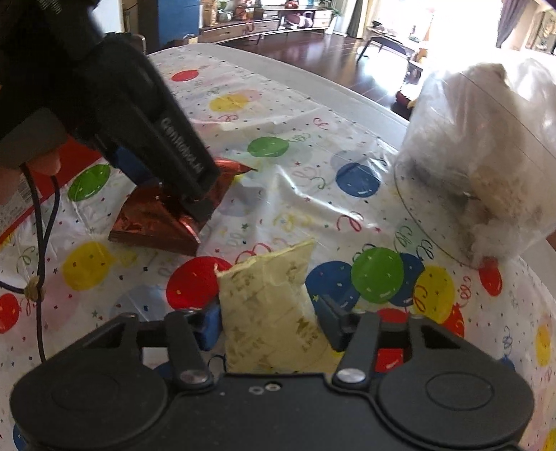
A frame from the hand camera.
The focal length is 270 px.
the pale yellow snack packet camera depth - 12.0 centimetres
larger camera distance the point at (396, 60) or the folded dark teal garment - No folded dark teal garment in view
